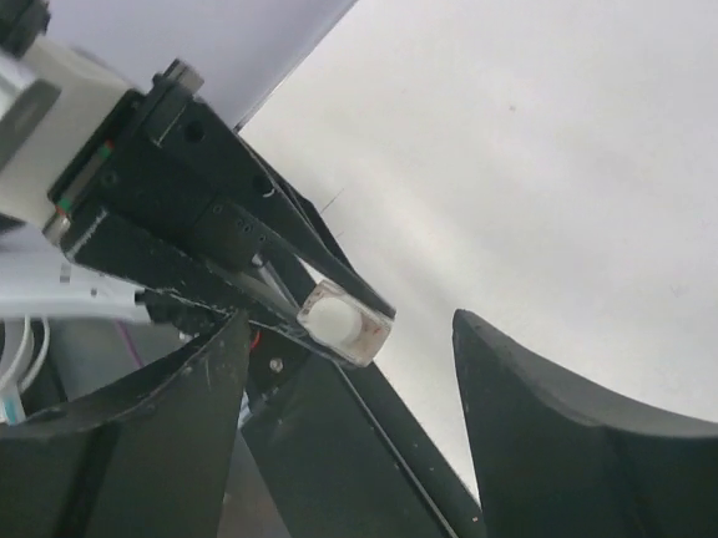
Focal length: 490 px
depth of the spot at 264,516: 0.477 meters
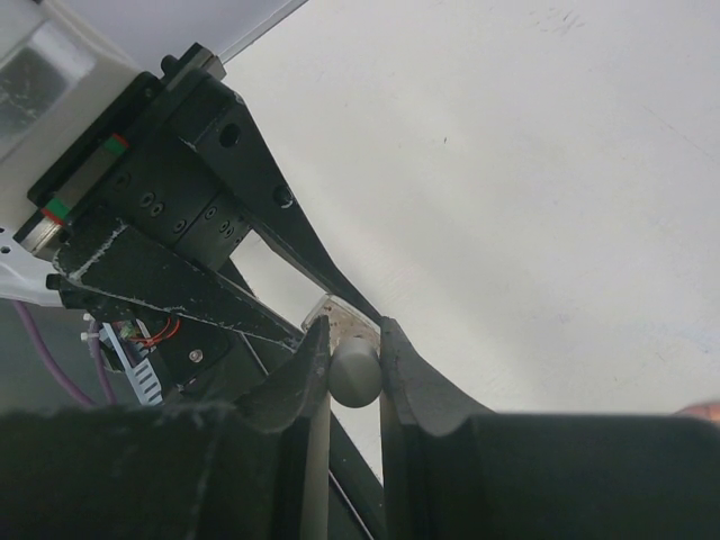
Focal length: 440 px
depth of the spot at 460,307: 0.430 meters
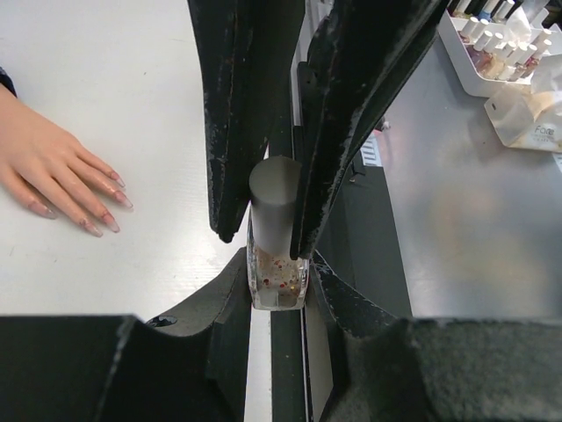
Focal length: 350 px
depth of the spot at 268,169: 0.093 meters
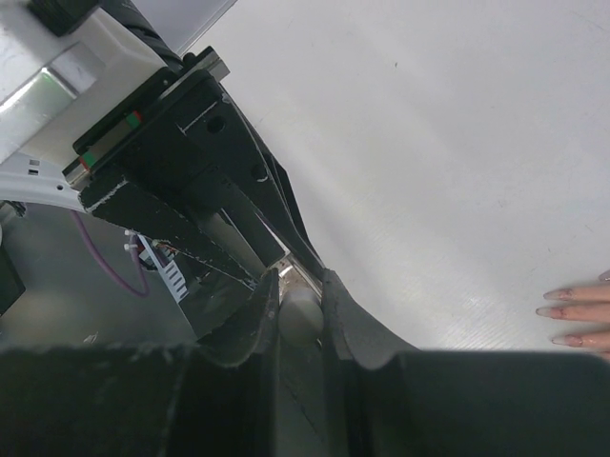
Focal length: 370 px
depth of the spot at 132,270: 0.559 meters
